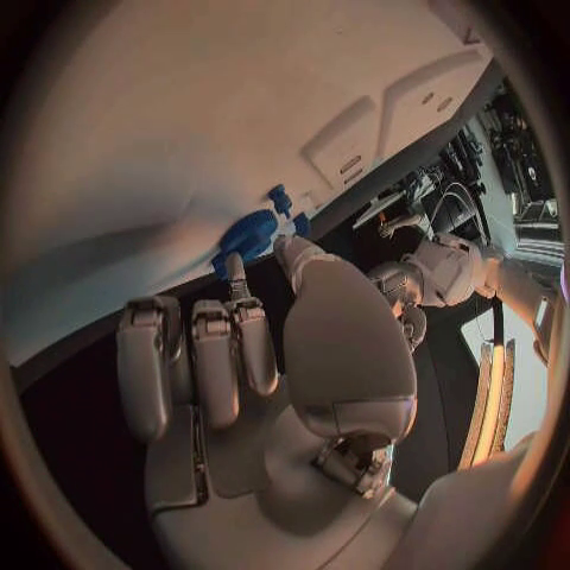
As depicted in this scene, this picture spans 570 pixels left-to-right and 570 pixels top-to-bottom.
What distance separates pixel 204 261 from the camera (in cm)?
15.3

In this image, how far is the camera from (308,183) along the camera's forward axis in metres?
0.14

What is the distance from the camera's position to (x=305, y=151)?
0.290ft

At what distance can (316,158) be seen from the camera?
0.09m

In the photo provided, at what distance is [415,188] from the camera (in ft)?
3.02

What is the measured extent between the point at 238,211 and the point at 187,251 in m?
0.05

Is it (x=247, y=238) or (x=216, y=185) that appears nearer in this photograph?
(x=216, y=185)

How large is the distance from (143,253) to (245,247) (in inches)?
3.52

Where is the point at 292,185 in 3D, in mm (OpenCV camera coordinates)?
(10, -67, 125)

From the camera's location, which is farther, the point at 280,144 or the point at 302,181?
the point at 302,181

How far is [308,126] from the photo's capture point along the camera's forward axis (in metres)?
0.07

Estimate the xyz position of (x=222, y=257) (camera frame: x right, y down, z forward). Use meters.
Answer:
(-0.060, -0.023, 0.158)

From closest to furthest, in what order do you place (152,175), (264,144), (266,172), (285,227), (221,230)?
(152,175)
(264,144)
(266,172)
(221,230)
(285,227)

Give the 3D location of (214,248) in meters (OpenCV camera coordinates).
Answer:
(-0.062, -0.027, 0.142)

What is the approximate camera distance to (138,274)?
86 millimetres

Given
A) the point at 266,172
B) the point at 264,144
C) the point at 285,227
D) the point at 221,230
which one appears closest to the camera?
the point at 264,144

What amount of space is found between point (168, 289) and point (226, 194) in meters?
0.12

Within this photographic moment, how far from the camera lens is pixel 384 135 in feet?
0.33

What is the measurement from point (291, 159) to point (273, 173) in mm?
14

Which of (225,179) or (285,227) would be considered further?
(285,227)

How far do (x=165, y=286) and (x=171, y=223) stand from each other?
92mm

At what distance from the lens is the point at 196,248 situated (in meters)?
0.12
